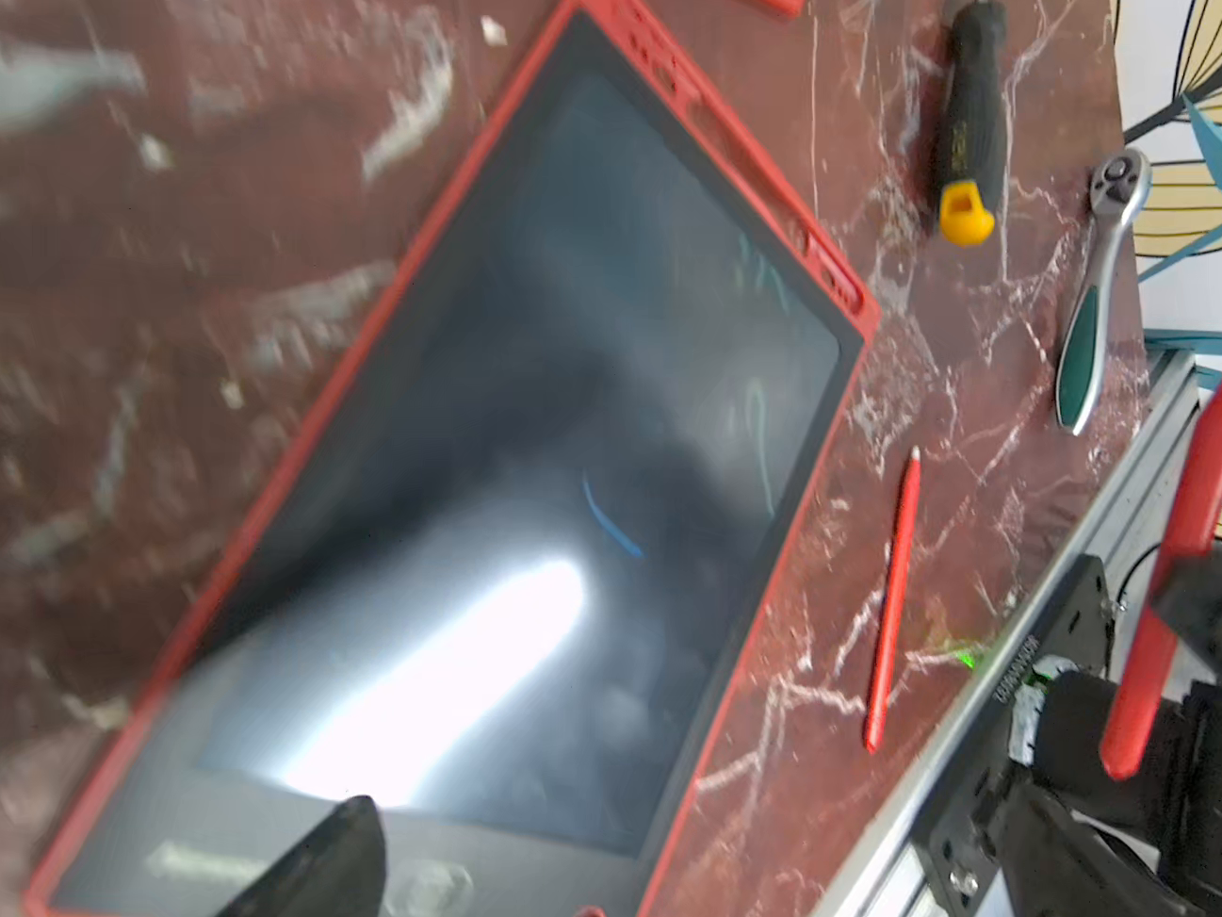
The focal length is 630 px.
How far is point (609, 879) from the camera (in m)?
0.187
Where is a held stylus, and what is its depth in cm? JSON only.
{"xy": [1199, 489], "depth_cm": 14.6}
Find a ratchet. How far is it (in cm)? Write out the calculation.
Location: (1101, 286)
Edges: (1061, 426), (1130, 146)
Apparent size = √((1130 - 1061)² + (426 - 146)²) = 288 px
Actual size ≈ 14.7 cm
Depth = focal length · actual size / apparent size = 630 · 14.7 / 288 = 32.2 cm
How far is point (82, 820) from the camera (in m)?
0.116
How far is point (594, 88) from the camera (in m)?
0.163
